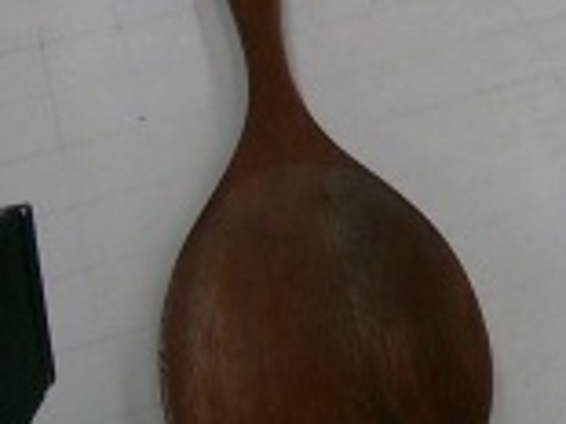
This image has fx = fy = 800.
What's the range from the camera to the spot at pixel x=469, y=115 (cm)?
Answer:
about 22.4 centimetres
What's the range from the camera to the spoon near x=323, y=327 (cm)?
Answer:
about 18.1 centimetres
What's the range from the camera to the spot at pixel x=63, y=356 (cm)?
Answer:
about 19.5 centimetres
